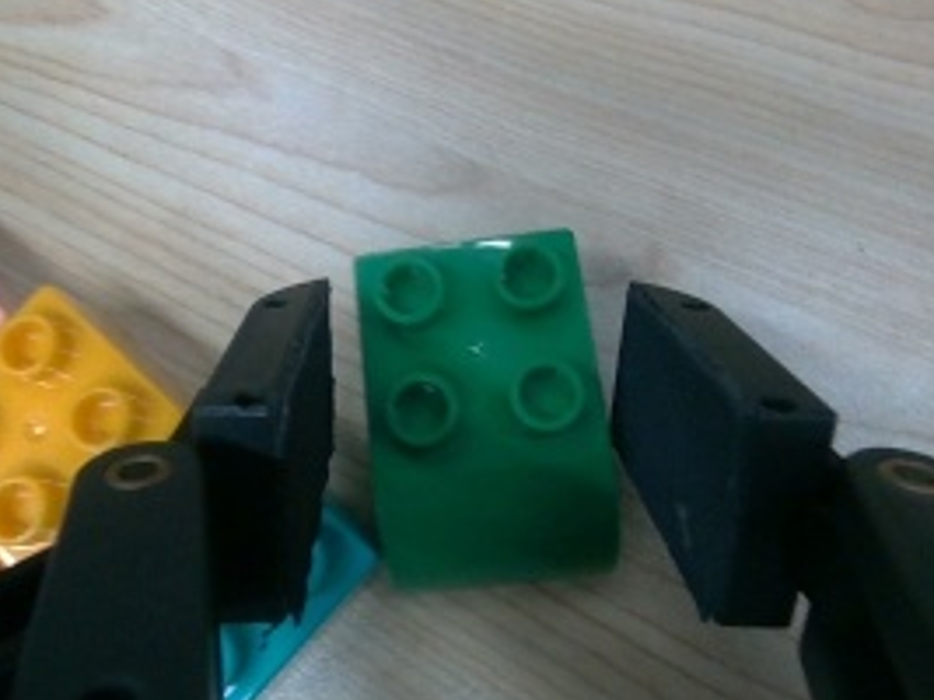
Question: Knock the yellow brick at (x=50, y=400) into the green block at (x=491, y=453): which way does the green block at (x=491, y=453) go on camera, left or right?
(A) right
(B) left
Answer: A

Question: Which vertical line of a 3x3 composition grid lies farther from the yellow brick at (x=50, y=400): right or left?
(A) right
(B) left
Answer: A

